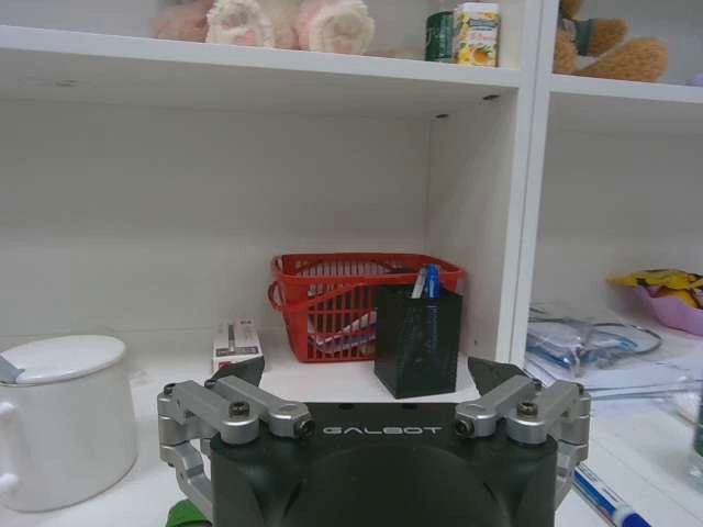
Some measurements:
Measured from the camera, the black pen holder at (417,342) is 450mm away.
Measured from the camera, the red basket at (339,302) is 517mm away.
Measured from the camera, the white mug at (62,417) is 279mm away.
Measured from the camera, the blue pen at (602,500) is 294mm away.
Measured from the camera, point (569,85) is 466mm away.
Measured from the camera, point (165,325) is 648mm away.
